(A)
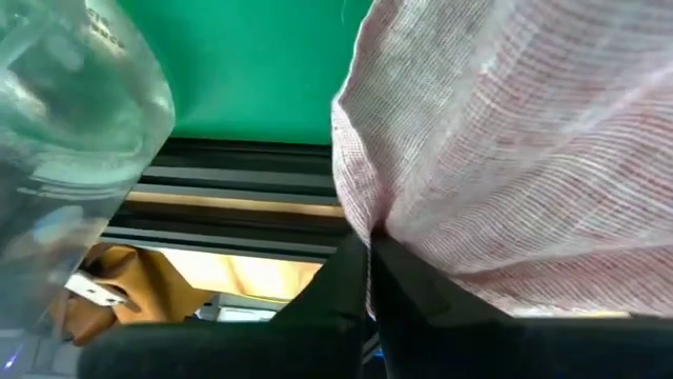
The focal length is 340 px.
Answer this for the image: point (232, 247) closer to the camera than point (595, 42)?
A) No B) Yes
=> A
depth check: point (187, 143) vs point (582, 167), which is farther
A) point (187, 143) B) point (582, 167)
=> A
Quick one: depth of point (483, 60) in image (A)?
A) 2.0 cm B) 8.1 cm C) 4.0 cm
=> B
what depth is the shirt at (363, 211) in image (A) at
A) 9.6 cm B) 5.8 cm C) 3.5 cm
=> A
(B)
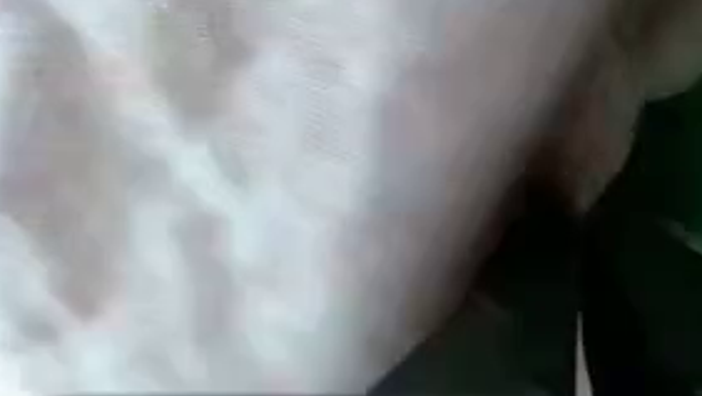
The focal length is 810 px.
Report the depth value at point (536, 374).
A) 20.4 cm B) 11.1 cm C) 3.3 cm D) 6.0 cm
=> D
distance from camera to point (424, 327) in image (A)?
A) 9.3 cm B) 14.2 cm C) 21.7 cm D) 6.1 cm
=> D
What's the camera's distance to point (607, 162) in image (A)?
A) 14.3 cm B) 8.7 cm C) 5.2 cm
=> B
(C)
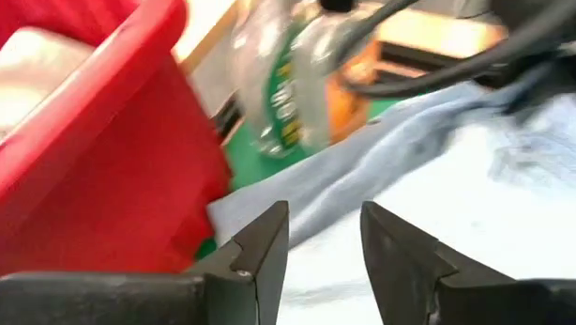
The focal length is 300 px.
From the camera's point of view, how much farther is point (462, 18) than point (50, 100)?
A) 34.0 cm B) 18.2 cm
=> A
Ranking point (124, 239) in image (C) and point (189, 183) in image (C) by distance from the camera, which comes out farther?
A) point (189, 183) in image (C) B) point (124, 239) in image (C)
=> A
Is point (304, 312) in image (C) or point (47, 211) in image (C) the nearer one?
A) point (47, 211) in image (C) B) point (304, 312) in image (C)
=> A
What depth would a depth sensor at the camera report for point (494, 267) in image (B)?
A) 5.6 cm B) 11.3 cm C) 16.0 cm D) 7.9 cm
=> D
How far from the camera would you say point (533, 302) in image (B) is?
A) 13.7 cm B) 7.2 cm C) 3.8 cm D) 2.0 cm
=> B
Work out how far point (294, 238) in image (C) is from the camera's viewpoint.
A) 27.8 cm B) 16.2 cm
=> A
